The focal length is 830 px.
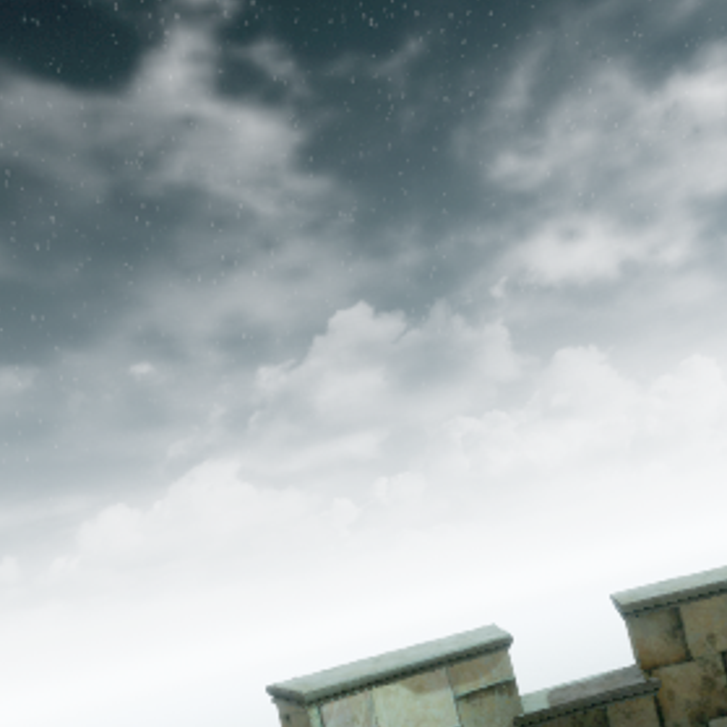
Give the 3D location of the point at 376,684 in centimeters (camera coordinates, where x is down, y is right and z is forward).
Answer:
(306, 15, 759)

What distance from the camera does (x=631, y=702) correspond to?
7.78 metres

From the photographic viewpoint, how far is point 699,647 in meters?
7.71

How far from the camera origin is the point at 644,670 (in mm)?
7836

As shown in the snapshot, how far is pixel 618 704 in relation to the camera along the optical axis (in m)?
7.79

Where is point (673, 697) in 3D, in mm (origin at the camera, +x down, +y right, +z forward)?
(3419, 3133, 7688)

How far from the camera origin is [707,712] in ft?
24.8

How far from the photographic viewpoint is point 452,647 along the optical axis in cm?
795

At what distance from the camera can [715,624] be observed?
25.3 feet

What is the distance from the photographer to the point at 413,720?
7599 millimetres

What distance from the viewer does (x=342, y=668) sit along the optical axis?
26.1 feet

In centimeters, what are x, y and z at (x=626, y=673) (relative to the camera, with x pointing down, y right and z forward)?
(334, 279, 817)

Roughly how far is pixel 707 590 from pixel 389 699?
11.0 ft
